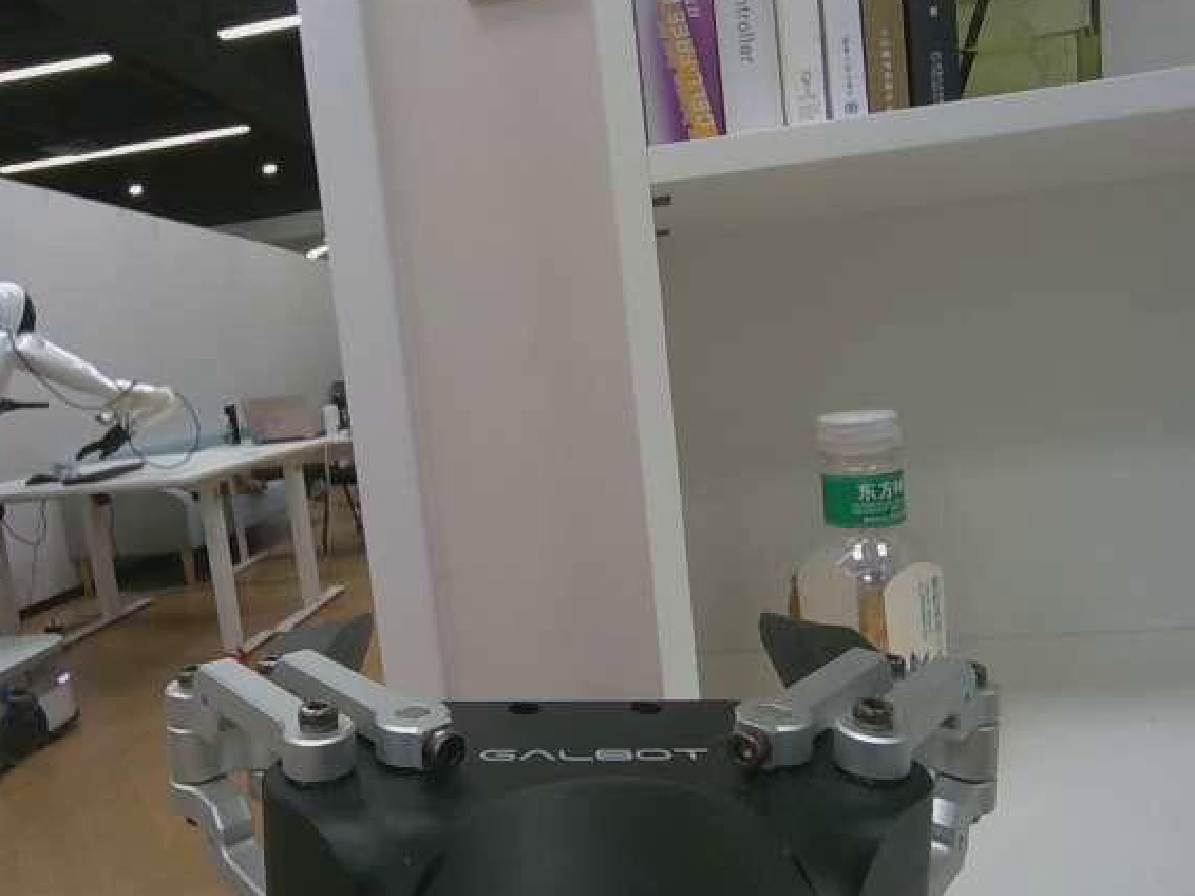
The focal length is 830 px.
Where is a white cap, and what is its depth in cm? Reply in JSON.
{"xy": [862, 432], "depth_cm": 41.8}
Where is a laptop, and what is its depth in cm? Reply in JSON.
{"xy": [283, 417], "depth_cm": 432.2}
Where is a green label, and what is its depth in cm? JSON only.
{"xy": [856, 501], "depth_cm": 41.9}
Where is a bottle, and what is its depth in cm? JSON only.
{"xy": [1031, 24], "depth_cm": 46.7}
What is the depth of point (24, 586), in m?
3.897
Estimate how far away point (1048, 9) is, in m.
0.462
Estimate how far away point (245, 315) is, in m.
5.925
